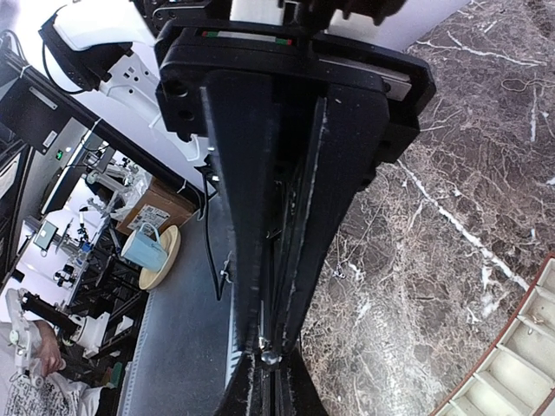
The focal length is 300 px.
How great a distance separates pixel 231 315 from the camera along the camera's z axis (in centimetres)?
42.0

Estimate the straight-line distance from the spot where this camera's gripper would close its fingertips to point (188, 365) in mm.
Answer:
411

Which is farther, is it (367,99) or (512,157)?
(512,157)

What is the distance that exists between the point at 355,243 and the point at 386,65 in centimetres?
26.4

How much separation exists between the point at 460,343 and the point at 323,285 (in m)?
0.175

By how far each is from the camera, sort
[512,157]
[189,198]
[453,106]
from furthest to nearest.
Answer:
[189,198]
[453,106]
[512,157]

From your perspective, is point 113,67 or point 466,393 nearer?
point 466,393

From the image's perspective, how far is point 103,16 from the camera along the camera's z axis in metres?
0.201

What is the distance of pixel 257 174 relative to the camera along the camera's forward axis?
7.7 centimetres

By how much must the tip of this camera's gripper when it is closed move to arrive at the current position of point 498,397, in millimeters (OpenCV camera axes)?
(149, 71, 33)

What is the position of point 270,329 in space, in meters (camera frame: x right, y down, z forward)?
(0.000, 0.036, 0.083)

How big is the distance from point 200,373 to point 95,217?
3503 mm

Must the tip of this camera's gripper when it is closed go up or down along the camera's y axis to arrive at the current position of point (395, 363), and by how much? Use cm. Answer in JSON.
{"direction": "down", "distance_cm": 8.1}

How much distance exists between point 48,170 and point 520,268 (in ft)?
19.223

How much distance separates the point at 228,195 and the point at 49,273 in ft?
13.222

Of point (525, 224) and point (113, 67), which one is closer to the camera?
point (525, 224)

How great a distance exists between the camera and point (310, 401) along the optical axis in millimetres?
61

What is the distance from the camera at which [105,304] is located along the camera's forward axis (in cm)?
270.5

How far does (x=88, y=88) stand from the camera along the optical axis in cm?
31.8

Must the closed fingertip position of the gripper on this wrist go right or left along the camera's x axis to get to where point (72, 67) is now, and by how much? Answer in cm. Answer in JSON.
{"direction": "left", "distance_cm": 24.4}

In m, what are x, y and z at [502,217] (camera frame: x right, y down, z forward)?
(0.208, 0.008, 0.209)

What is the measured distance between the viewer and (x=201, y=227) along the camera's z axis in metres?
0.708

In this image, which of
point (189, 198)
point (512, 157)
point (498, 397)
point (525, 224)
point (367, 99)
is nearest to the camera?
point (367, 99)

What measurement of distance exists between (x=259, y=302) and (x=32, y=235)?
3772 mm

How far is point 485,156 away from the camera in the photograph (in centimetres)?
25.2

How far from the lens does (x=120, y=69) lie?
0.331 metres

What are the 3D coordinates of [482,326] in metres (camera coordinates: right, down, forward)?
(0.165, 0.091, 0.177)
